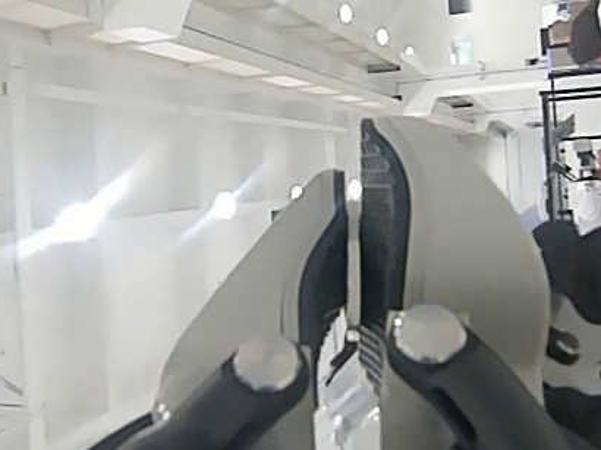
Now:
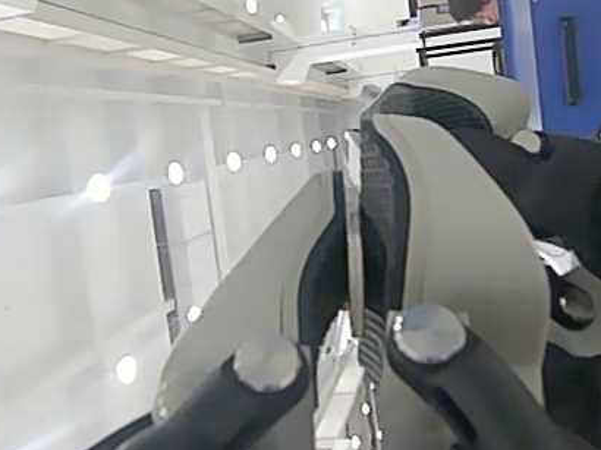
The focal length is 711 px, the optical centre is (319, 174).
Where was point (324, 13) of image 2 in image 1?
[454, 47]
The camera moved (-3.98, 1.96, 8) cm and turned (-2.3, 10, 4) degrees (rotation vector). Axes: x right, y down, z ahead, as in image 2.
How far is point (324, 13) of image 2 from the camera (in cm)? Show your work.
Same point in image 1: (454, 47)
Lens distortion: small
Corrected for the turn = (454, 47) rotated by (2.3, -10, -4) degrees = (319, 15)
Parallax in x = 319 - 324 = -5 px, too small to triangulate
Estimated depth ≈ 758.8 cm
